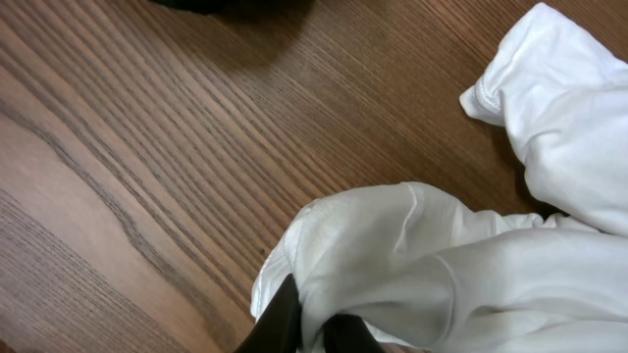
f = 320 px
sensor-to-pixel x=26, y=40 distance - 20.2 centimeters
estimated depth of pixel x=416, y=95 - 20.9 centimeters
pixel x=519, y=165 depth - 21.1 centimeters
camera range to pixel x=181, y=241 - 20.6 centimeters
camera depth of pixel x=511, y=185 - 21.1 centimeters
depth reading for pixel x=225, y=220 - 20.7 centimeters
